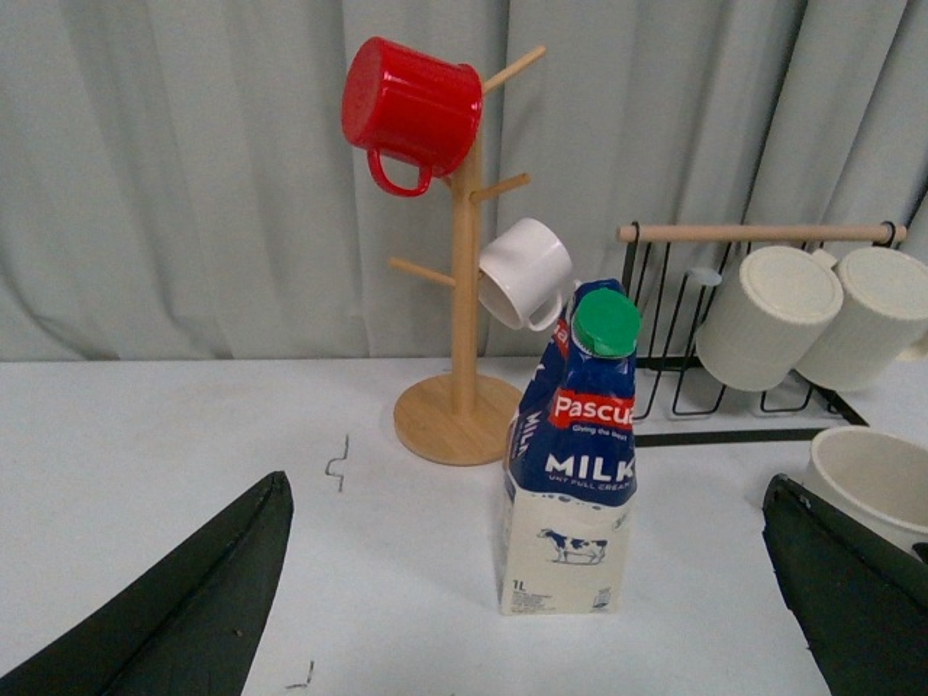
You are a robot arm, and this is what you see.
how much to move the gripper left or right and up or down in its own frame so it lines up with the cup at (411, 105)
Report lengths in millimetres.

40 mm left / 28 mm up

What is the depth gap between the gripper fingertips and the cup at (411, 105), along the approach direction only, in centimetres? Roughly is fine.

29 cm

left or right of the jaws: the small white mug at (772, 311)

Right

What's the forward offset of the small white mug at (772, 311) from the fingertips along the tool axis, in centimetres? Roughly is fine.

29 cm

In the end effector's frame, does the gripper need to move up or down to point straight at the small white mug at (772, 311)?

Down

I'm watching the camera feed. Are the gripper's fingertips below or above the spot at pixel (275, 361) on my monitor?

Below

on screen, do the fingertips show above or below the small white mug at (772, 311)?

Below

